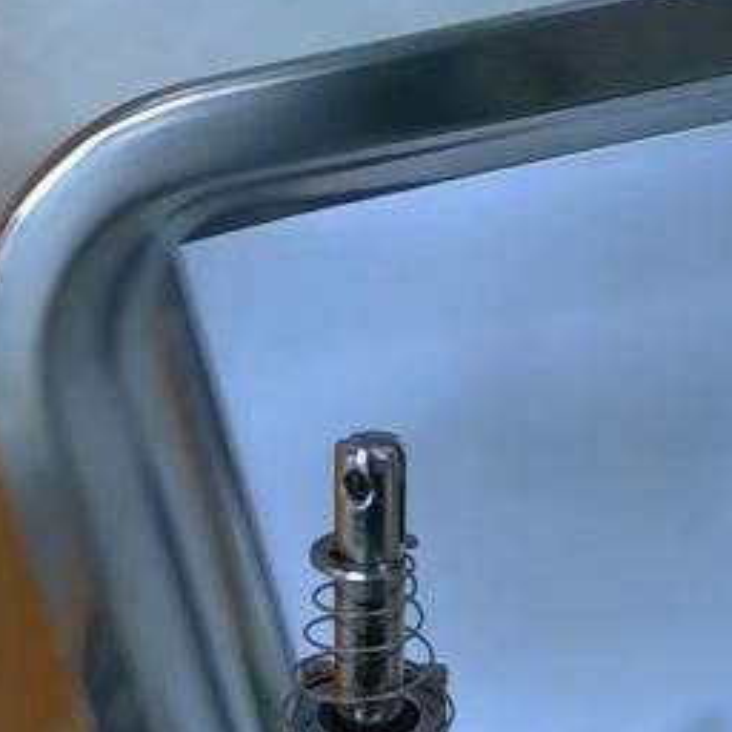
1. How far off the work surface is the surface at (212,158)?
about 2.9 centimeters
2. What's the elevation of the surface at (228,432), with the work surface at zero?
about 0.0 centimeters
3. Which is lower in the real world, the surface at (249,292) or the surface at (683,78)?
the surface at (249,292)
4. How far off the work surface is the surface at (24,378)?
about 3.0 centimeters
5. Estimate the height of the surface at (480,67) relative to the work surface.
about 3.0 centimeters
